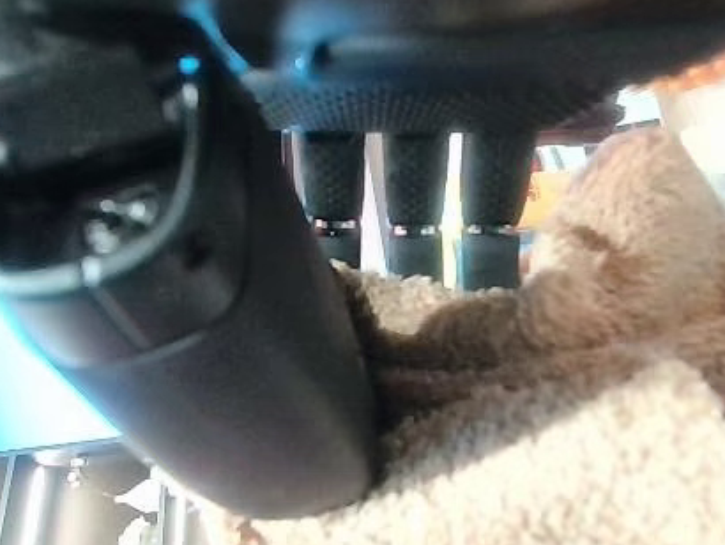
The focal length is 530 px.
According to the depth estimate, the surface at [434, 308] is 8.0 cm from the camera.
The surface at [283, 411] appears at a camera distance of 6.6 cm.
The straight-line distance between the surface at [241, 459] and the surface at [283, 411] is 0.9 cm.
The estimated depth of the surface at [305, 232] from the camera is 6.4 cm.
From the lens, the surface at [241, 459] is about 6.8 cm away.
